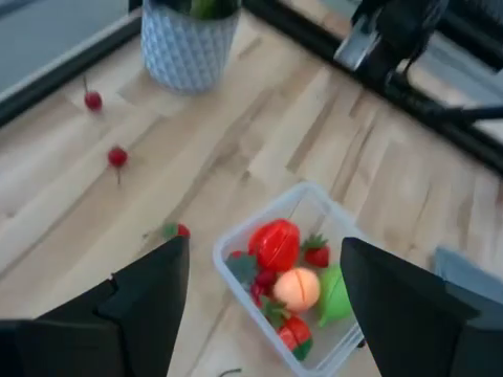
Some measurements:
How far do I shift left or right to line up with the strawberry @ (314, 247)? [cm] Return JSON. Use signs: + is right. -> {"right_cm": 8.8}
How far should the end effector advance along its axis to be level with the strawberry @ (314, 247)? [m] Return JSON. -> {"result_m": 0.278}
